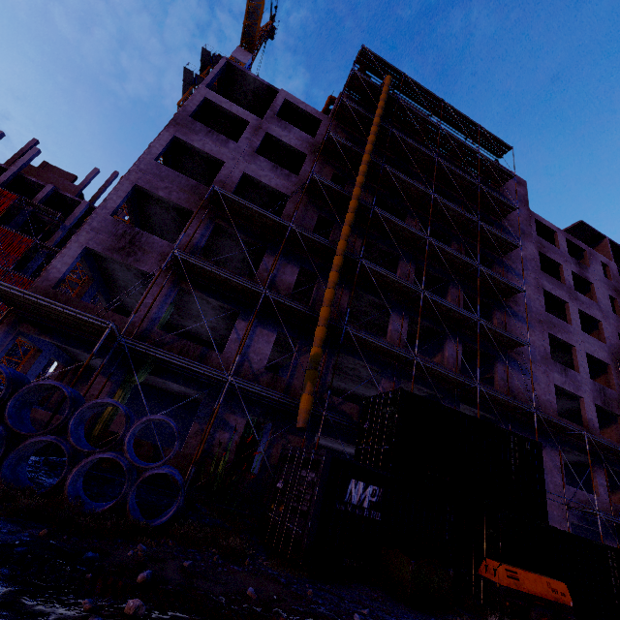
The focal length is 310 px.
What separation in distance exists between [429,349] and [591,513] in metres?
12.1

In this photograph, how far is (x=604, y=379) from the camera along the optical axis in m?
24.9

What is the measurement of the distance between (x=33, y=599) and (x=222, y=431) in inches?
354

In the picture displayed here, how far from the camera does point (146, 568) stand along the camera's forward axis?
5.12m

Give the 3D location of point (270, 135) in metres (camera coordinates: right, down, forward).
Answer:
(-2.49, -11.09, 19.66)

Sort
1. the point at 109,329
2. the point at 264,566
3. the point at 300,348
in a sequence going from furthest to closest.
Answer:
the point at 300,348 → the point at 109,329 → the point at 264,566

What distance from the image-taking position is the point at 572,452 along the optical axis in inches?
850

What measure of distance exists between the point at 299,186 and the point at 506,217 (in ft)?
65.3

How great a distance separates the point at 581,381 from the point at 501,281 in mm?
9972

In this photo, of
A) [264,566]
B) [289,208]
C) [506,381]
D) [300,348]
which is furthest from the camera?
[506,381]

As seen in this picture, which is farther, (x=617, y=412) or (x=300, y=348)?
(x=617, y=412)

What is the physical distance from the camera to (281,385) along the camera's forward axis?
45.8ft

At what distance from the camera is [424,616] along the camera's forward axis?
6410 millimetres

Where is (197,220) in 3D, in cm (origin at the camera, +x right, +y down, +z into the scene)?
(-560, -445, 1539)

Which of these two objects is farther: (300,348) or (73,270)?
(73,270)

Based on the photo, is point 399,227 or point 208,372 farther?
point 399,227

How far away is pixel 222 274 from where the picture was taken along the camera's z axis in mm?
12938

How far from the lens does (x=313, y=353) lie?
12.0 m

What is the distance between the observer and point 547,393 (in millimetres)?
20484

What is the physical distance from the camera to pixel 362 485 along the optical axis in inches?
331

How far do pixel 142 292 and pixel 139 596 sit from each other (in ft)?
49.8

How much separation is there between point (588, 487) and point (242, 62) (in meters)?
55.0

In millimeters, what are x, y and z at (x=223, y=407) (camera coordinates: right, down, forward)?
(-3557, 3994, 12719)
